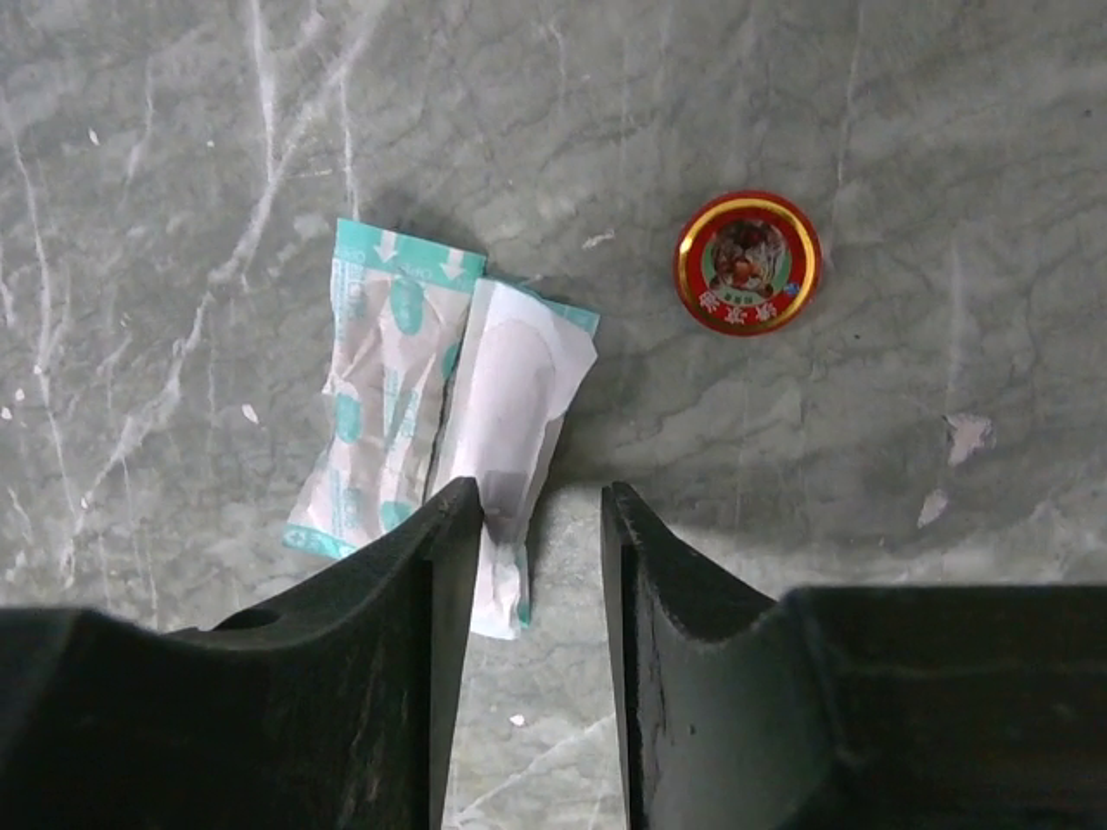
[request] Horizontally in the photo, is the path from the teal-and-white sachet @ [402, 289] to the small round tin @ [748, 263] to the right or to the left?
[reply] right
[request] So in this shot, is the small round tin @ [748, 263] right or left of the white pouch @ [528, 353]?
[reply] right
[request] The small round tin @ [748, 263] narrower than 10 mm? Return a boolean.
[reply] False
